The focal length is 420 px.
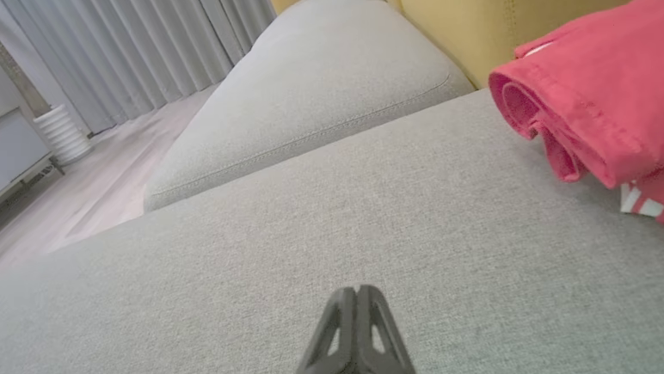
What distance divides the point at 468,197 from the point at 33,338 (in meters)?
0.332

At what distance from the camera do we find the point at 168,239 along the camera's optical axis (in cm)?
36.8

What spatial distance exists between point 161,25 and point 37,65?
1.082 metres

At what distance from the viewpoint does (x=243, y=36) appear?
3824mm

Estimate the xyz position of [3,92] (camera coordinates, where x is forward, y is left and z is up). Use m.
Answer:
(3.282, 2.383, 0.676)

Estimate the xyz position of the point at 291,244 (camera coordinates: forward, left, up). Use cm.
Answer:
(27.5, 2.7, -3.7)

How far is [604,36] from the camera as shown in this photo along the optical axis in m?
0.225

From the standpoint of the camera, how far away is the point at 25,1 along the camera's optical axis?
12.108 ft

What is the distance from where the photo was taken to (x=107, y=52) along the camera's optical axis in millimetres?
3868

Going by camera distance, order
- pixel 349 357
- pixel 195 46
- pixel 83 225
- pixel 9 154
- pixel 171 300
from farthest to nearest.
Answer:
1. pixel 195 46
2. pixel 9 154
3. pixel 83 225
4. pixel 171 300
5. pixel 349 357

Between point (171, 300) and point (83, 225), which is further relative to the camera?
point (83, 225)

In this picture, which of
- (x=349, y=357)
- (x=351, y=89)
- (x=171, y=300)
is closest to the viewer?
(x=349, y=357)

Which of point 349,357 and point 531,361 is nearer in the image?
point 349,357

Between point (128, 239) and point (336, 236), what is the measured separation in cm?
25.0

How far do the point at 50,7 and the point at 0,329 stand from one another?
417.8cm

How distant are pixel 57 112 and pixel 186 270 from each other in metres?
3.652

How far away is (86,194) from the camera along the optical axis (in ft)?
7.806

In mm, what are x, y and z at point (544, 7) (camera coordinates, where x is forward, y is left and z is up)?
(506, -241, 201)

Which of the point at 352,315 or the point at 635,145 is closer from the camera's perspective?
the point at 352,315

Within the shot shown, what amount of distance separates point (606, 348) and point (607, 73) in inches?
5.07

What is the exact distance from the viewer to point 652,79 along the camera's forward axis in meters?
0.185

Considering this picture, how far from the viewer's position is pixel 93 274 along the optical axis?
0.370 metres

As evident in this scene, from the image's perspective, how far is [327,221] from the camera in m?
0.283
